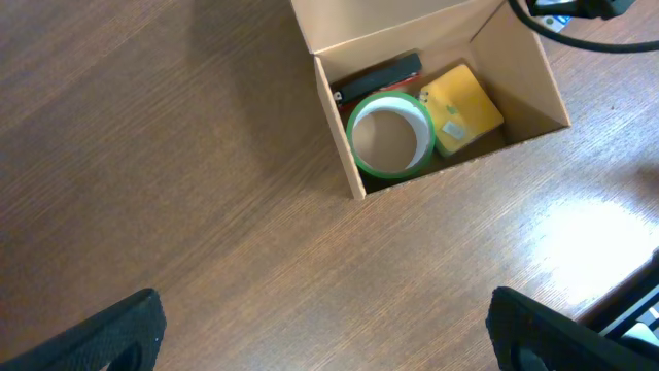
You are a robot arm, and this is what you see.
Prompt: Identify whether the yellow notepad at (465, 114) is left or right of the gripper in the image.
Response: Right.

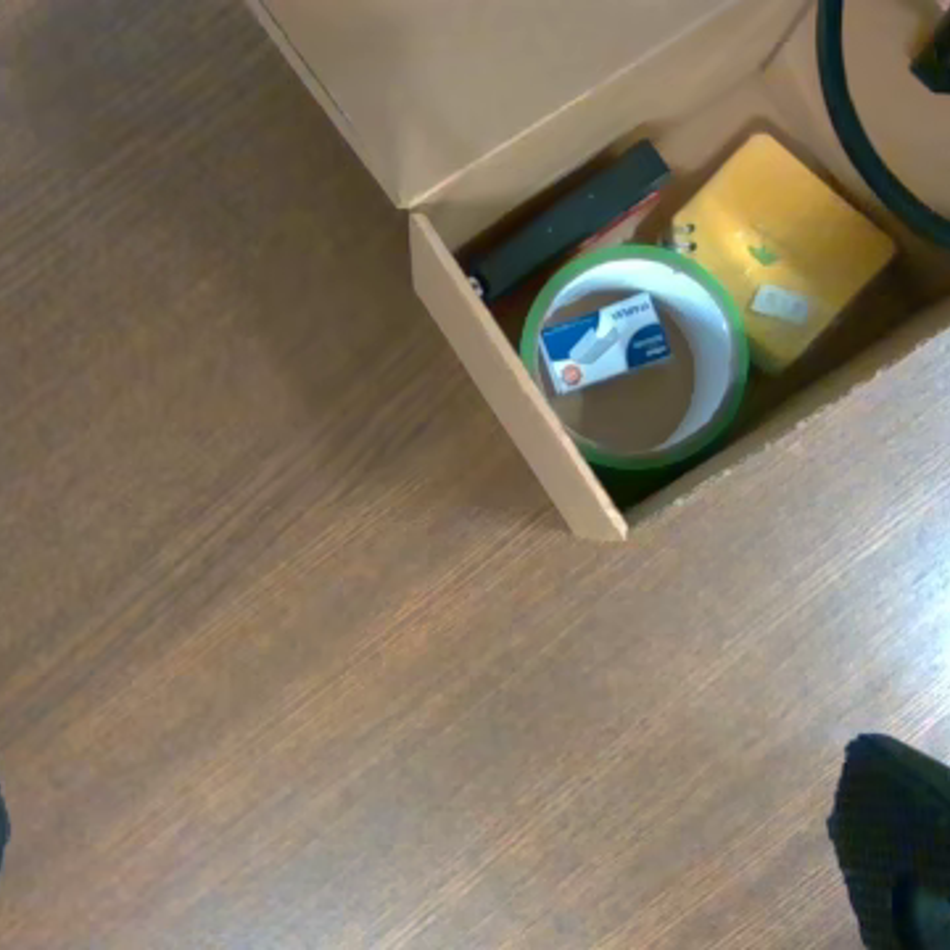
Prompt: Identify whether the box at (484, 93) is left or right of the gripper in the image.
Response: Right.

